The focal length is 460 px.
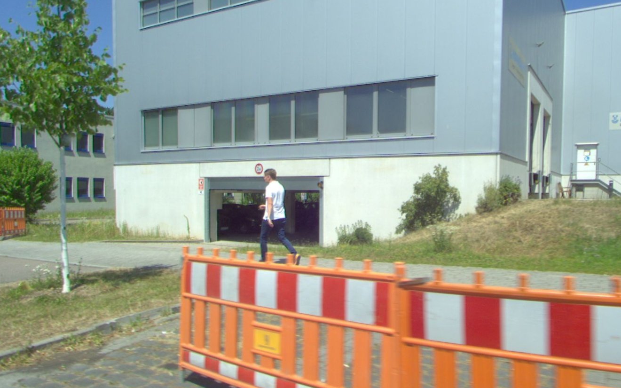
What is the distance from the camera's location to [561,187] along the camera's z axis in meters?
26.1

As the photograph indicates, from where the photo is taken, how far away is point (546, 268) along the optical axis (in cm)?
770

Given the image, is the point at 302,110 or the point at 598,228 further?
the point at 302,110

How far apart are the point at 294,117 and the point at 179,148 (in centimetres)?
627

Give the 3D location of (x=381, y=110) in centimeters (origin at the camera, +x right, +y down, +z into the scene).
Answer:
(241, -271, 1544)

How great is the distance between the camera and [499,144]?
13087 mm

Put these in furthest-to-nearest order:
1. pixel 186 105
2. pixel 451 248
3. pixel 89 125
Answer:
1. pixel 186 105
2. pixel 451 248
3. pixel 89 125

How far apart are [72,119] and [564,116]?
94.7ft

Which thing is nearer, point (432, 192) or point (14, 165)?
point (432, 192)

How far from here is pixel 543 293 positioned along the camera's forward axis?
6.02m

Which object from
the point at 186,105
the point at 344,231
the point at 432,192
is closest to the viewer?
the point at 432,192

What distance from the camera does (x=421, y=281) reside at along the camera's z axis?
7223 millimetres

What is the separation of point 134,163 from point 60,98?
52.9ft

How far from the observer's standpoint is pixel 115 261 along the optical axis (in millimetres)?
11142

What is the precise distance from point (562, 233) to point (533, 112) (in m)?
11.6

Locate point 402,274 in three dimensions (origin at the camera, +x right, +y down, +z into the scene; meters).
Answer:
(1.60, 1.35, 7.89)

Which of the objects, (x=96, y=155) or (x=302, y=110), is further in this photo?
(x=96, y=155)

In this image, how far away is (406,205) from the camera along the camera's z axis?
13975mm

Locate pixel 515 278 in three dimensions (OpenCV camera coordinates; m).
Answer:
(3.37, 1.33, 7.24)

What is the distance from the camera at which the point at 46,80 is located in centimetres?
635

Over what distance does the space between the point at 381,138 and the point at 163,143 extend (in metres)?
11.0

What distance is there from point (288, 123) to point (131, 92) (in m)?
10.2

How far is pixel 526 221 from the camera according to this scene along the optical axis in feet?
36.5
